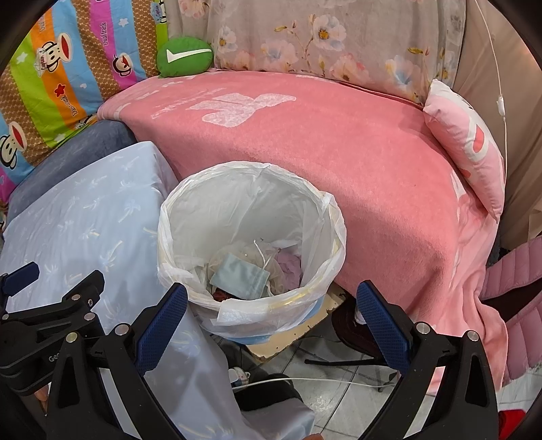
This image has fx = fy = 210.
- Please report the distance between the lens and the white plastic bag seen at column 250, row 189. Not visible? Then just say absent.
- 14.7 in
- Quick sanity check: the pink blanket seen at column 339, row 142 more than 30 in out from the camera? Not visible? Then just say absent.
- No
- Where in the image do you see the purple scrap, and how far from the camera (in inches)? Not visible? Then just say absent.
- column 290, row 270, 14.9 in
